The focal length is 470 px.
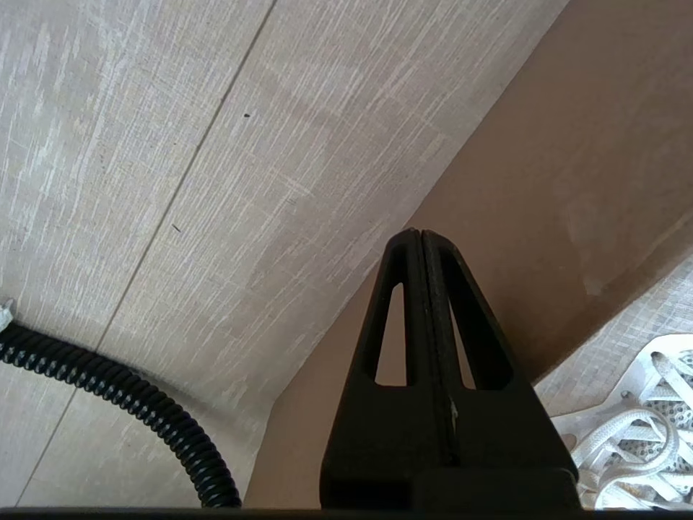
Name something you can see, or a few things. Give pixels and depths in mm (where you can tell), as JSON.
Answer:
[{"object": "wall", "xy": [566, 180], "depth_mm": 122}, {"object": "shoe", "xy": [676, 405]}]

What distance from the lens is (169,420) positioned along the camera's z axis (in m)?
0.326

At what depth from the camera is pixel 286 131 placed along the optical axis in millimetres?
226

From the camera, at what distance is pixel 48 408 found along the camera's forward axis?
0.381m

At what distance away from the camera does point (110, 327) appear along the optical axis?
1.050ft

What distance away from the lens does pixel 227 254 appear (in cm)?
27.3

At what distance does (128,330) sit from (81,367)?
0.041 m

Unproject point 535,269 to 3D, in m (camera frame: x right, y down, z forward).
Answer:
(0.049, 0.002, 0.119)

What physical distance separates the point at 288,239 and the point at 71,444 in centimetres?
29.8

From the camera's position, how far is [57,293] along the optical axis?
0.308 m

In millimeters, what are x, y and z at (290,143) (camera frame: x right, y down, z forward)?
(-27, -56, 229)

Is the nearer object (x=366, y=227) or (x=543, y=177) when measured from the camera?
(x=543, y=177)

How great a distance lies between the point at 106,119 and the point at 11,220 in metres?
0.098

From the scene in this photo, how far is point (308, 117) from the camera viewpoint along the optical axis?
0.724ft

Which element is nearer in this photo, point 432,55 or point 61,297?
point 432,55

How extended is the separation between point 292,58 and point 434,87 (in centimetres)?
6.3

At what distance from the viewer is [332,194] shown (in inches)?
9.54

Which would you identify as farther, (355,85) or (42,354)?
(42,354)
